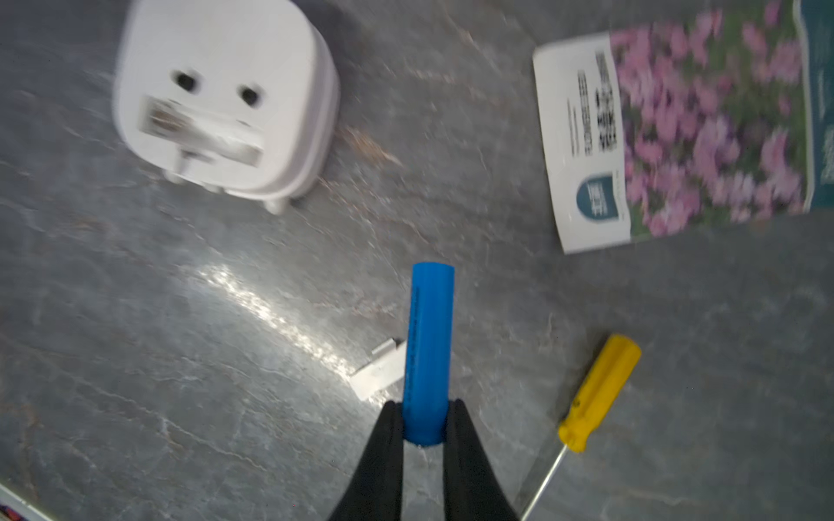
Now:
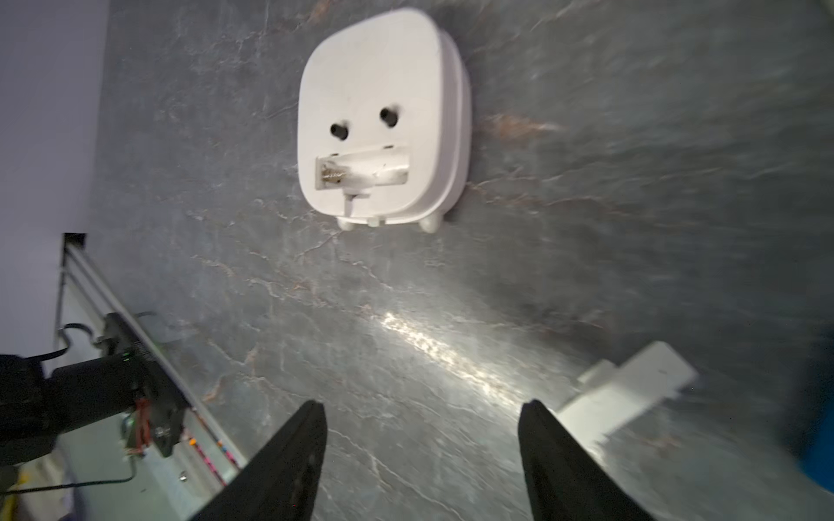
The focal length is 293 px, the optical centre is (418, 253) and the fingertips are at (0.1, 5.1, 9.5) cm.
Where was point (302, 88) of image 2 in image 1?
[142, 6]
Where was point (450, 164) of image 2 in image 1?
[303, 161]
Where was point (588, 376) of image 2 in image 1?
[378, 350]
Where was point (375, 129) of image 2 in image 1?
[231, 99]
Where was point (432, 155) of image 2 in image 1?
[288, 148]
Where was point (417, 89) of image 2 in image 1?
[284, 82]
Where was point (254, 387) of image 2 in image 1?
out of view
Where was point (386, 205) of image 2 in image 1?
[230, 179]
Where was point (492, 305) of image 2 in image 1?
[318, 288]
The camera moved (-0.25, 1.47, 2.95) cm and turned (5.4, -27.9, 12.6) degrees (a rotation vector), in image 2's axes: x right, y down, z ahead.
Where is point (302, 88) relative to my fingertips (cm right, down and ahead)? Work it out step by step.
Same point in image 1: (142, 6)
Lens distortion: small
Without the rotation = (142, 6) rotated by (-5.4, 27.9, -12.6) degrees = (316, 137)
Shift in y = 137 - 88 = 49 px
Pixels from centre = 137 - 253 = -116 px
Depth = (focal length * move down - pixels from centre * move ahead) / shift = (293 * 1.47 - (-116) * 2.95) / 49 = (430.71 - (-342.2)) / 49 = 772.91 / 49 = 15.8 cm
Right of the camera ≈ -6.3 cm
Down from the camera ≈ -8.3 cm
Offset = (right, down, depth) - fingertips = (-6.3, -8.3, 15.8) - (0.1, 5.1, 9.5) = (-6.4, -13.4, 6.3) cm
Would closing now pinch that exact spot? no
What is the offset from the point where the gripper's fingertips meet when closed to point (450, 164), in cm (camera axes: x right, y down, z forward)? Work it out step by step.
Same point in image 1: (303, 161)
Lens distortion: small
Without the rotation = (303, 161) rotated by (-5.4, 27.9, -12.6) degrees = (438, 206)
Shift in y = 206 - 164 = 42 px
Pixels from centre = 206 - 253 = -47 px
Depth = (focal length * move down - pixels from centre * move ahead) / shift = (293 * 1.47 - (-47) * 2.95) / 42 = (430.71 - (-138.65)) / 42 = 569.36 / 42 = 13.6 cm
Right of the camera ≈ 1.5 cm
Down from the camera ≈ -3.8 cm
Offset = (right, down, depth) - fingertips = (1.5, -3.8, 13.6) - (0.1, 5.1, 9.5) = (1.4, -8.9, 4.1) cm
Would closing now pinch that exact spot? no
